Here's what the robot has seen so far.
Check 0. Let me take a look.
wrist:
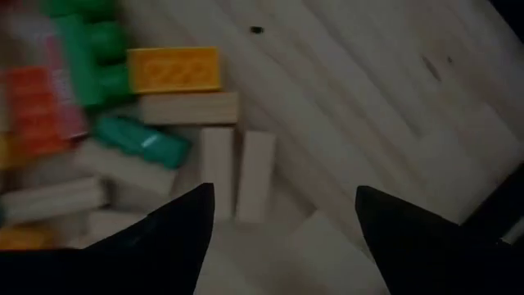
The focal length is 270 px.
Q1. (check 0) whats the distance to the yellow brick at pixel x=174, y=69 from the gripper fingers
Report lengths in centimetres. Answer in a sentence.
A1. I estimate 13.5 cm.

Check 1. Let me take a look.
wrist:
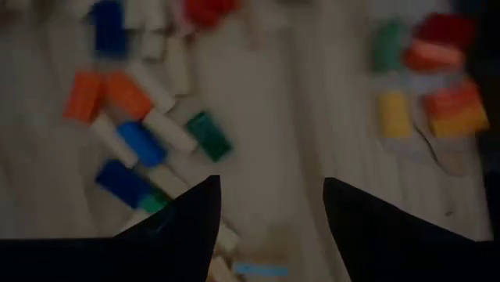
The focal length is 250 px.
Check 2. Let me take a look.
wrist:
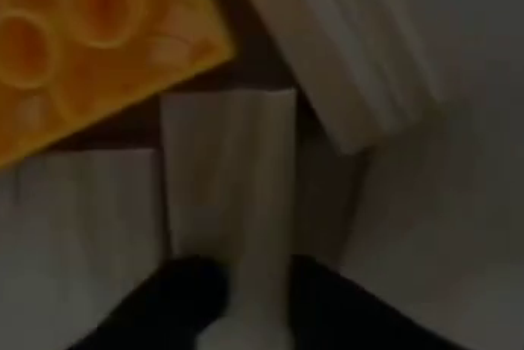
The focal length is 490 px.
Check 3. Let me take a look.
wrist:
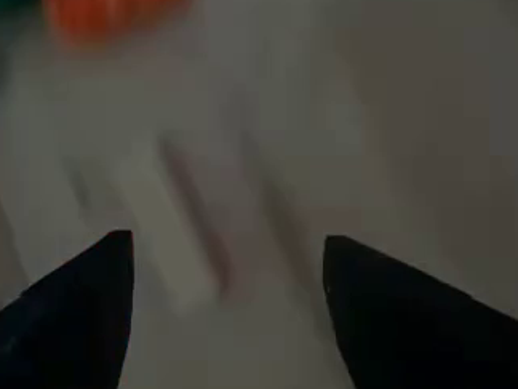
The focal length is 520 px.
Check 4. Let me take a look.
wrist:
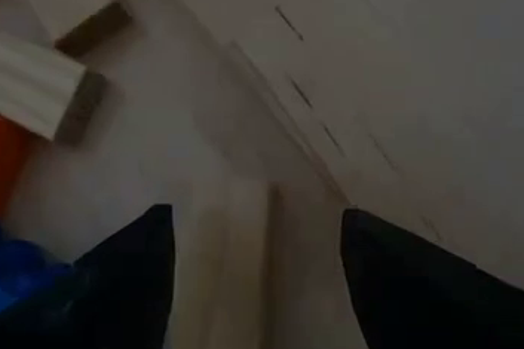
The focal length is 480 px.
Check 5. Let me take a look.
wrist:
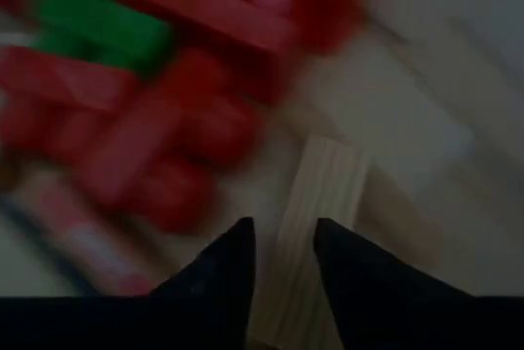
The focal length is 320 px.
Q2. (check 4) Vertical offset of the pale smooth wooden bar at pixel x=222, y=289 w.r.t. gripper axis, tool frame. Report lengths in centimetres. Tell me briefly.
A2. Target offset 3.2 cm down.

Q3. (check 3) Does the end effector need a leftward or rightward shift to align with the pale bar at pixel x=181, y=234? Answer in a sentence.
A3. For the pale bar at pixel x=181, y=234, it's left.

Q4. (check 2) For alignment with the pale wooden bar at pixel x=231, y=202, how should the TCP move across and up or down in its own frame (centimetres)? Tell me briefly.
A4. 0.4 cm left and 1.8 cm up, then it's aligned.

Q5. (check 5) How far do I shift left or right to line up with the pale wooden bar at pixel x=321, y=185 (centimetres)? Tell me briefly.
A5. Probably 1.0 cm right.

